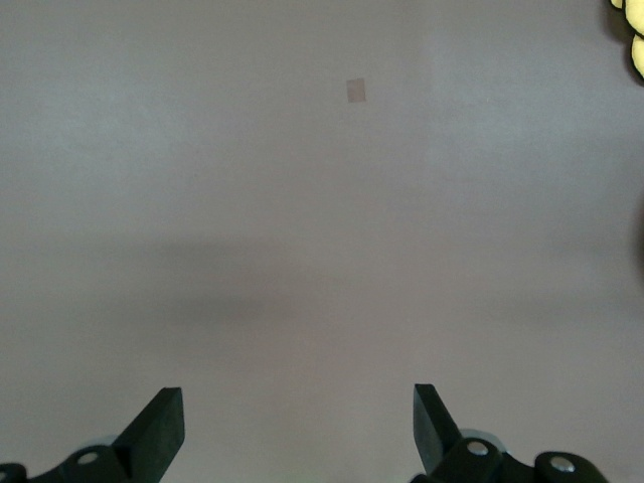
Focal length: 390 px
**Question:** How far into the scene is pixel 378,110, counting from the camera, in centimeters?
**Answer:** 52.3 cm

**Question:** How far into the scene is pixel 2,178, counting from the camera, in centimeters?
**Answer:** 56.3 cm

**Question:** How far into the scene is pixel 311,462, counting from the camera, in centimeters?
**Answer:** 62.6 cm

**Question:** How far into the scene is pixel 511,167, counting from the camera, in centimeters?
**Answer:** 52.9 cm

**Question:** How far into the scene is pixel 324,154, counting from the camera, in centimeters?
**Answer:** 53.6 cm

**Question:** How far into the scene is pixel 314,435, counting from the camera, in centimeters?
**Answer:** 61.6 cm

